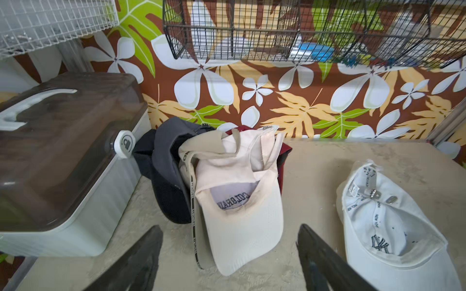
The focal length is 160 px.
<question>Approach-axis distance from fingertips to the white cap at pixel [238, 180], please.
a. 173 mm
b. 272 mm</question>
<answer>a</answer>
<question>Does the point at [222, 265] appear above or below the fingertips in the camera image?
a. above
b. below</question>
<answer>b</answer>
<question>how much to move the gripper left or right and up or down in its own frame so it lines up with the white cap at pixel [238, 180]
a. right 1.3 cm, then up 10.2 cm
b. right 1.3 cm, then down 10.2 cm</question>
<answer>b</answer>
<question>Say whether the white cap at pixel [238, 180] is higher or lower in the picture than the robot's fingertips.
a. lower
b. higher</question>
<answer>b</answer>
